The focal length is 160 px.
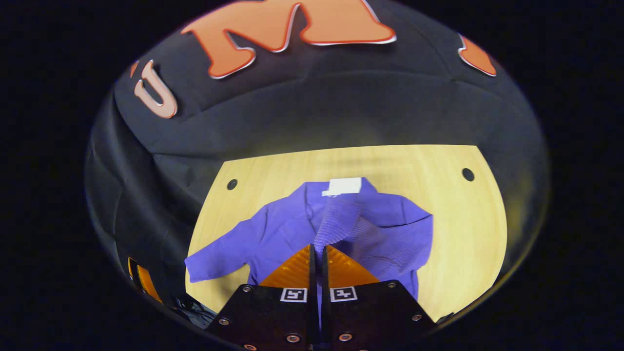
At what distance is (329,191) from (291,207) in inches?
4.51

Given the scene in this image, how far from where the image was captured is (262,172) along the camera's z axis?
547 millimetres

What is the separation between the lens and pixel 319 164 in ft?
1.65

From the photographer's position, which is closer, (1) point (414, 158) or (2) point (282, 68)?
(2) point (282, 68)

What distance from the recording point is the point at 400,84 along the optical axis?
22.3 cm

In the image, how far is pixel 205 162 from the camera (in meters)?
0.63

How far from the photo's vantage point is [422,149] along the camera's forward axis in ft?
1.41

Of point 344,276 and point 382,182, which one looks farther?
point 382,182

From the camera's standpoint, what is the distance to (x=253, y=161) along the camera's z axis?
602mm

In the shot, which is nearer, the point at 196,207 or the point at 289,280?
the point at 289,280

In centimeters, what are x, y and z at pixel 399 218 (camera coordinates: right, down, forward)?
(20.5, 10.2, 32.1)

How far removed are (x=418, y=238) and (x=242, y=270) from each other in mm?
450

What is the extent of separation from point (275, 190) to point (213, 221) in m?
0.27

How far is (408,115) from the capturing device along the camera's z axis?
1.016 ft

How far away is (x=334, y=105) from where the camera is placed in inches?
12.45

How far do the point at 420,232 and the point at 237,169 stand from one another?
67.6 centimetres

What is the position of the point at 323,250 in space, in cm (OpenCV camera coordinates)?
(1.0, 7.2, 12.8)

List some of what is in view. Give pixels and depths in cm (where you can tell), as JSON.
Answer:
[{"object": "sleeve", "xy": [336, 222]}, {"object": "jacket", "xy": [287, 229], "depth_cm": 37.4}]
